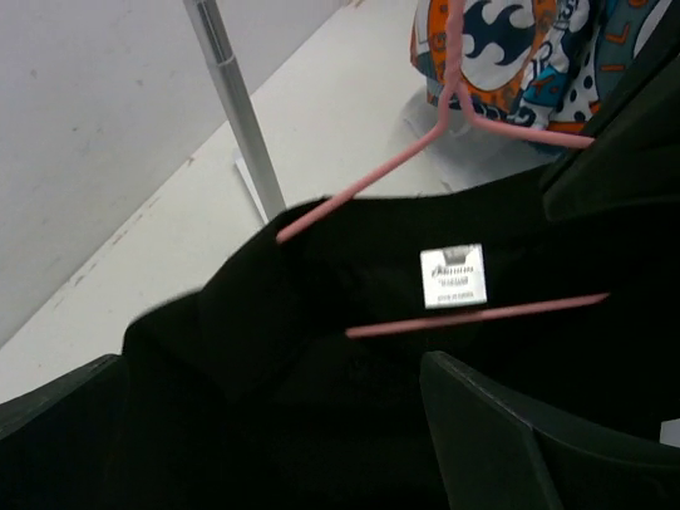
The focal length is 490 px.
Query: Edge to edge, how wide is the small white label near (453, 270)? Roughly is fine.
Result: 3 cm
